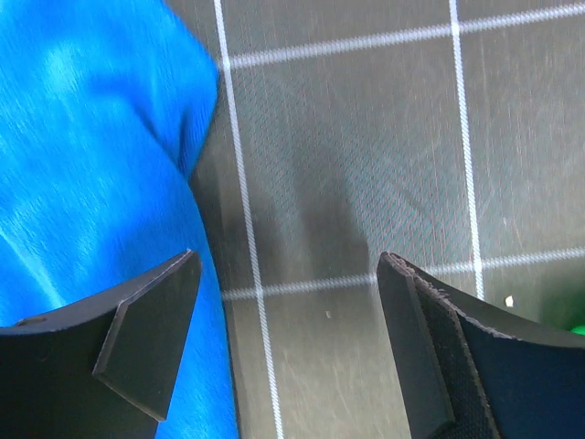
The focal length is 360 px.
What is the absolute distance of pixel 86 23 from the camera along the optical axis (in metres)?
0.156

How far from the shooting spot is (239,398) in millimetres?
178

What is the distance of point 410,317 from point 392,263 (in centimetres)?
2.6

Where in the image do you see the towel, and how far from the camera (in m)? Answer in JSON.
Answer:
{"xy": [91, 165], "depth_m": 0.155}

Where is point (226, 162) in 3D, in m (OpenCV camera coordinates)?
(-0.032, -0.027, 0.168)

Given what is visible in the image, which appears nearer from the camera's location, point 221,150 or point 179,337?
point 179,337

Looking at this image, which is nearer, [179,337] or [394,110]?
[179,337]

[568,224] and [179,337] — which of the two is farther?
[568,224]

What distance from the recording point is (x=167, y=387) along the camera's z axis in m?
0.115

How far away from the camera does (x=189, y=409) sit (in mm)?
165

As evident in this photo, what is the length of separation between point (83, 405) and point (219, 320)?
0.095 metres

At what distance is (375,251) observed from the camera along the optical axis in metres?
0.169

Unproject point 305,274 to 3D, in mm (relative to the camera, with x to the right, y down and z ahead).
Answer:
(6, 27, 171)

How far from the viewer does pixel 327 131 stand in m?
0.165

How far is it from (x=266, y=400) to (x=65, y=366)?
133 mm

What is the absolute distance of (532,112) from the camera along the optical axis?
160 mm

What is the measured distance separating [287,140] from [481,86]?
9.1 centimetres

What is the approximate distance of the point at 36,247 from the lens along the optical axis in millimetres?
155
